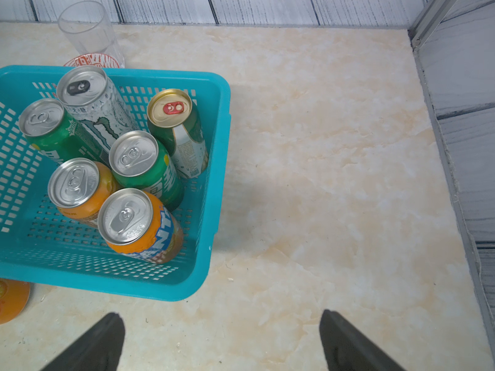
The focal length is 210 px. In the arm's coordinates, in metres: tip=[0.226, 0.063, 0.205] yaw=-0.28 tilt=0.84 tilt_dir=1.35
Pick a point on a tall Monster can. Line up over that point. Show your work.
Tall Monster can: at (89, 97)
Where the gripper would land: (232, 295)
Gap right in the picture ≈ -0.142 m
Gap up in the picture ≈ 0.175 m
Picture right, in the arm's axes = (cos(yaw), sin(yaw)) = (cos(-0.28), sin(-0.28)) = (0.961, -0.276)
Picture up, in the arm's axes = (-sin(yaw), cos(yaw)) = (0.276, 0.961)
Move = gap right × picture right + gap up × picture up = -0.142 × (0.961, -0.276) + 0.175 × (0.276, 0.961) = (-0.088, 0.207) m
Target = tip + move = (0.226, 0.063) + (-0.088, 0.207) = (0.138, 0.270) m
Distance to move = √((-0.088)² + 0.207²) = 0.225 m
Lined up before moving (within 0.02 m)? 0.225 ≥ 0.02, so no
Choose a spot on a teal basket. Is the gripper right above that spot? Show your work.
Teal basket: at (1, 232)
Where the gripper would land: (232, 295)
Gap right in the picture ≈ -0.330 m
Gap up in the picture ≈ 0.073 m
Picture right, in the arm's axes = (cos(yaw), sin(yaw)) = (cos(-0.28), sin(-0.28)) = (0.961, -0.276)
Picture up, in the arm's axes = (-sin(yaw), cos(yaw)) = (0.276, 0.961)
Move = gap right × picture right + gap up × picture up = -0.330 × (0.961, -0.276) + 0.073 × (0.276, 0.961) = (-0.297, 0.161) m
Target = tip + move = (0.226, 0.063) + (-0.297, 0.161) = (-0.071, 0.224) m
Distance to move = √((-0.297)² + 0.161²) = 0.338 m
Lined up (within 0.02 m)? 0.338 ≥ 0.02, so no
